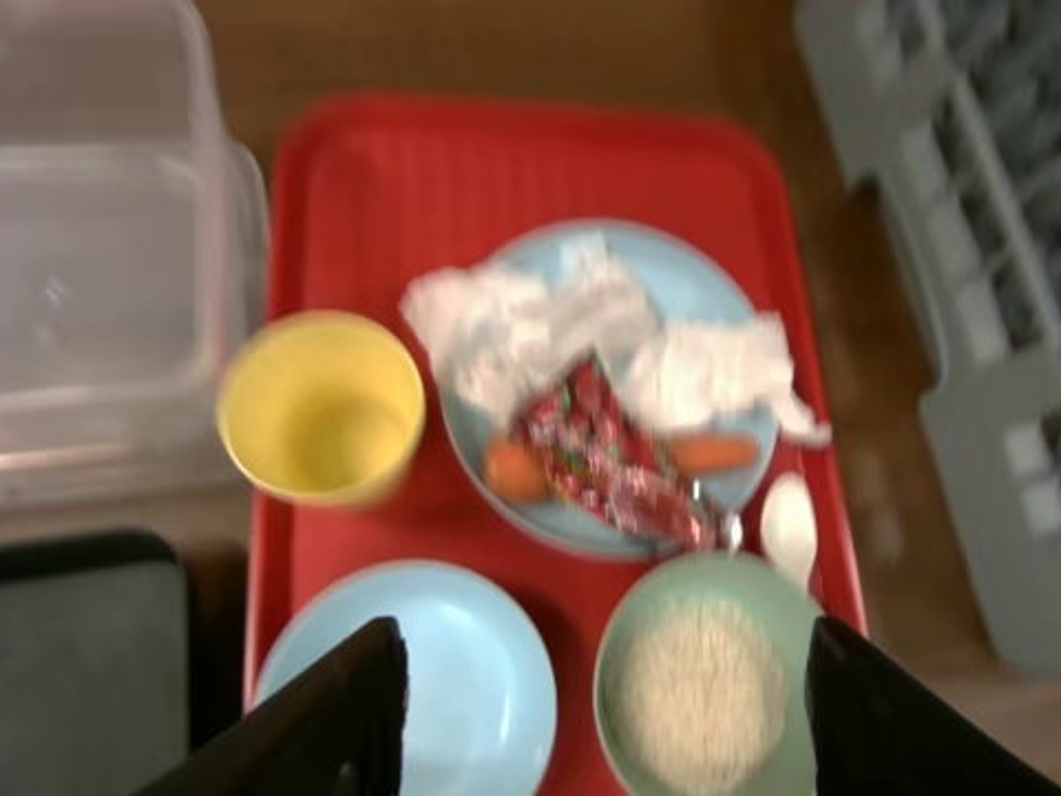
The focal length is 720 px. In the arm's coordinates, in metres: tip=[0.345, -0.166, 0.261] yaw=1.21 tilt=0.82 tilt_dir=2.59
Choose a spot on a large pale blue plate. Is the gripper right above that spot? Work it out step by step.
Large pale blue plate: pixel (482, 717)
Where the gripper would land: (499, 655)
Offset right in the picture ≈ -0.006 m
Offset up in the picture ≈ -0.028 m
Picture right, in the arm's axes = (cos(yaw), sin(yaw)) = (cos(1.21), sin(1.21)) = (0.353, 0.936)
Picture up, in the arm's axes = (-sin(yaw), cos(yaw)) = (-0.936, 0.353)
Move = offset right × picture right + offset up × picture up = -0.006 × (0.353, 0.936) + (-0.028) × (-0.936, 0.353) = (0.024, -0.015) m
Goal = tip + move = (0.345, -0.166) + (0.024, -0.015) = (0.369, -0.181) m
Length of the move = √(0.024² + (-0.015)²) = 0.028 m
Lined up (within 0.02 m)? 0.028 ≥ 0.02, so no
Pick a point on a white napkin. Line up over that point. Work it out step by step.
White napkin: pixel (507, 328)
Where the gripper would land: (499, 655)
Offset right in the picture ≈ -0.007 m
Offset up in the picture ≈ 0.150 m
Picture right, in the arm's axes = (cos(yaw), sin(yaw)) = (cos(1.21), sin(1.21)) = (0.353, 0.936)
Picture up, in the arm's axes = (-sin(yaw), cos(yaw)) = (-0.936, 0.353)
Move = offset right × picture right + offset up × picture up = -0.007 × (0.353, 0.936) + 0.150 × (-0.936, 0.353) = (-0.143, 0.046) m
Goal = tip + move = (0.345, -0.166) + (-0.143, 0.046) = (0.202, -0.120) m
Length of the move = √((-0.143)² + 0.046²) = 0.150 m
Lined up already (within 0.02 m)? 0.150 ≥ 0.02, so no
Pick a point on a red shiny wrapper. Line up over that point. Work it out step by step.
Red shiny wrapper: pixel (604, 461)
Where the gripper would land: (499, 655)
Offset right in the picture ≈ 0.044 m
Offset up in the picture ≈ 0.088 m
Picture right, in the arm's axes = (cos(yaw), sin(yaw)) = (cos(1.21), sin(1.21)) = (0.353, 0.936)
Picture up, in the arm's axes = (-sin(yaw), cos(yaw)) = (-0.936, 0.353)
Move = offset right × picture right + offset up × picture up = 0.044 × (0.353, 0.936) + 0.088 × (-0.936, 0.353) = (-0.067, 0.072) m
Goal = tip + move = (0.345, -0.166) + (-0.067, 0.072) = (0.278, -0.094) m
Length of the move = √((-0.067)² + 0.072²) = 0.098 m
Lined up already (within 0.02 m)? 0.098 ≥ 0.02, so no
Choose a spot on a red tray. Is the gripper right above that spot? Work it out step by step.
Red tray: pixel (418, 177)
Where the gripper would land: (499, 655)
Offset right in the picture ≈ -0.062 m
Offset up in the picture ≈ 0.260 m
Picture right, in the arm's axes = (cos(yaw), sin(yaw)) = (cos(1.21), sin(1.21)) = (0.353, 0.936)
Picture up, in the arm's axes = (-sin(yaw), cos(yaw)) = (-0.936, 0.353)
Move = offset right × picture right + offset up × picture up = -0.062 × (0.353, 0.936) + 0.260 × (-0.936, 0.353) = (-0.265, 0.034) m
Goal = tip + move = (0.345, -0.166) + (-0.265, 0.034) = (0.080, -0.132) m
Length of the move = √((-0.265)² + 0.034²) = 0.267 m
Lined up (within 0.02 m)? 0.267 ≥ 0.02, so no
